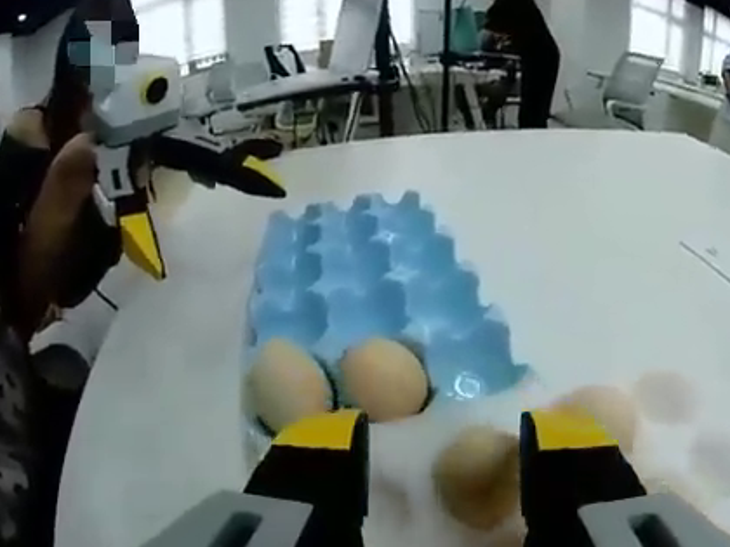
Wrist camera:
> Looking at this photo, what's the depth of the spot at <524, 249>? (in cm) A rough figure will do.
31 centimeters
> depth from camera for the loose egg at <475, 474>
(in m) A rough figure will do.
0.12 meters
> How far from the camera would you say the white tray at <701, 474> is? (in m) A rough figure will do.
0.10 meters
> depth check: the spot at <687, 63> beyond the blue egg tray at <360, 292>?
Yes
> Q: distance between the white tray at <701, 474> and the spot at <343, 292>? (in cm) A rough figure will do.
23 centimeters
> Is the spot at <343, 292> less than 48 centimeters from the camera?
Yes
